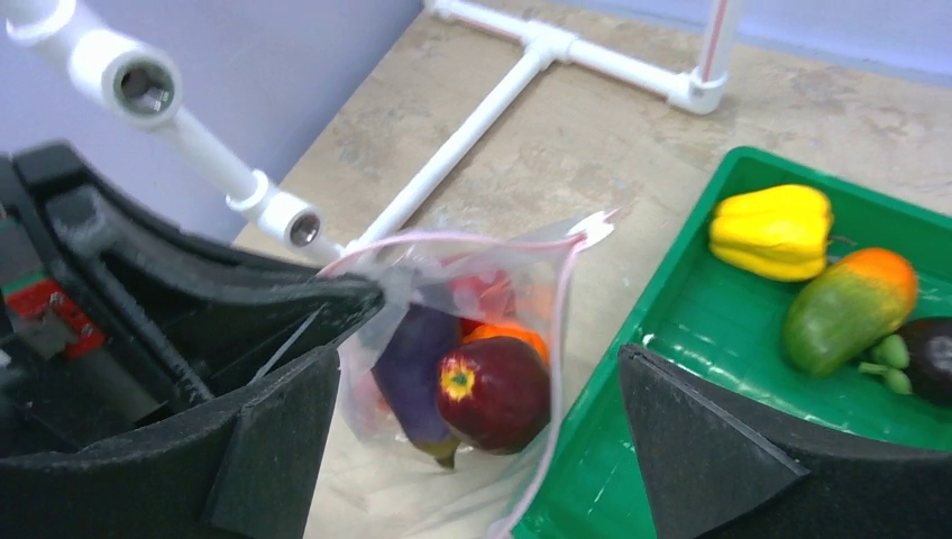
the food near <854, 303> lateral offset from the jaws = right 27cm
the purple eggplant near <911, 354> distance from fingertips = 36cm
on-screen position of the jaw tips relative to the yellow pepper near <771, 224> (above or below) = below
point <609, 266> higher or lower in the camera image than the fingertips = higher
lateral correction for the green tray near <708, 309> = right
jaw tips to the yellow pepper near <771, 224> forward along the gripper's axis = 21cm
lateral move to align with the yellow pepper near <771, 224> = right 23cm
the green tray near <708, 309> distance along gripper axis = 19cm
